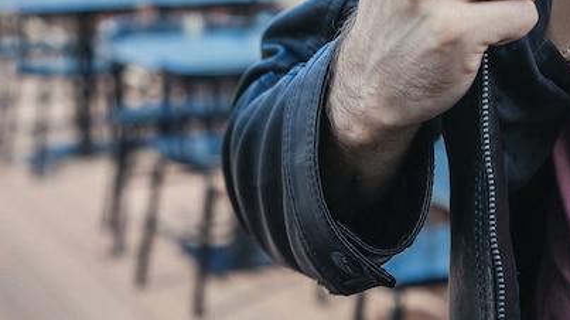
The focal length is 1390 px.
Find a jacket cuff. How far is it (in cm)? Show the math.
Pixel: (313, 210)
Opposite edges: (301, 71), (378, 283)
Apparent span = √((378 - 301)² + (283 - 71)²) = 226 px
True span ≈ 10.5 cm
Distance = focal length · true span / apparent span = 1390 · 10.5 / 226 = 64.6 cm
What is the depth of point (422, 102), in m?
0.603
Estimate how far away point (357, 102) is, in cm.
62.4
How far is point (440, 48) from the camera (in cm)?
57.6
